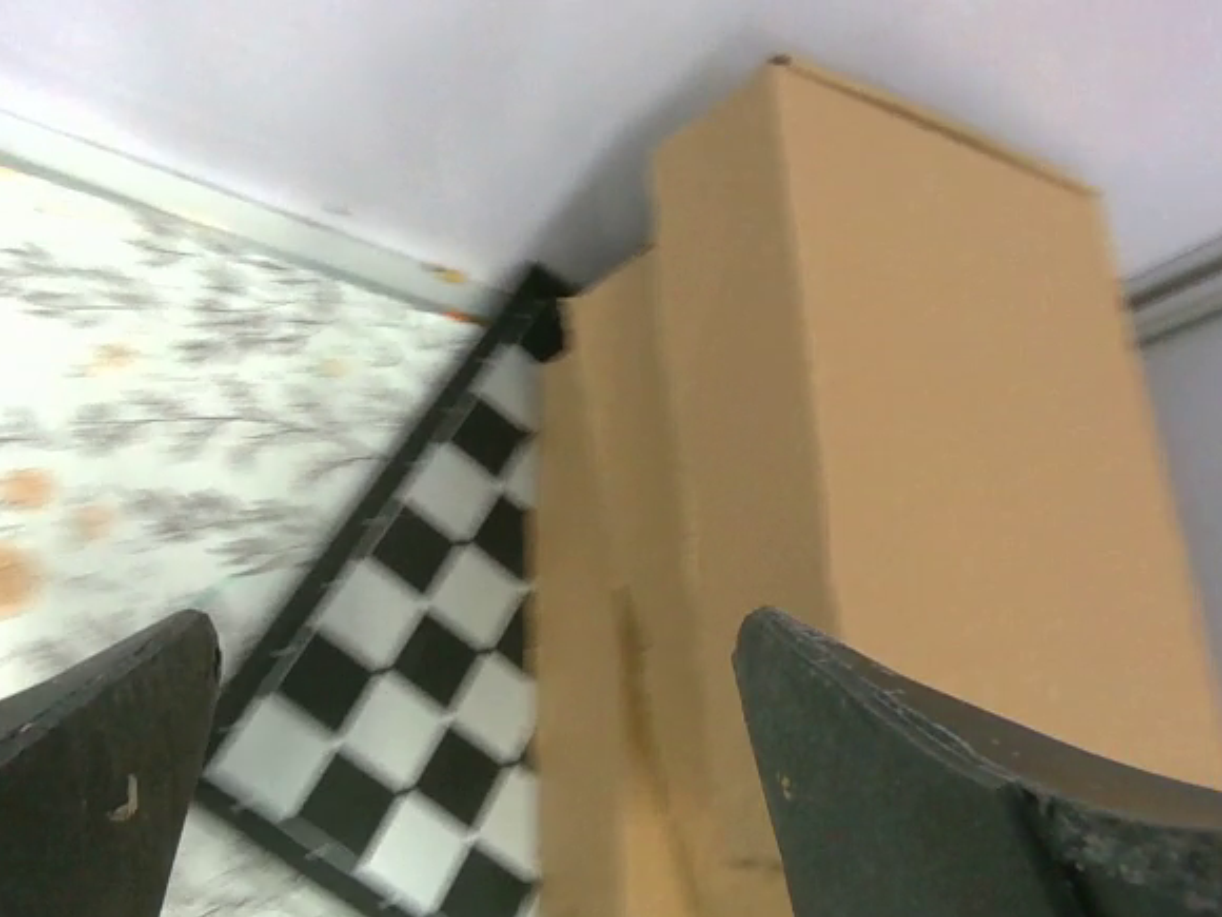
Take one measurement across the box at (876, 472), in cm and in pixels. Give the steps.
Actual size: about 21.7 cm
Endpoints: (604, 543), (1146, 402)
Apparent size = sqrt((1146 - 604)^2 + (543 - 402)^2) = 560 px
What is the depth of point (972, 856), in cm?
7.8
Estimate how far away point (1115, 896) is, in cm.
6.1
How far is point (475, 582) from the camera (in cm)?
41.4
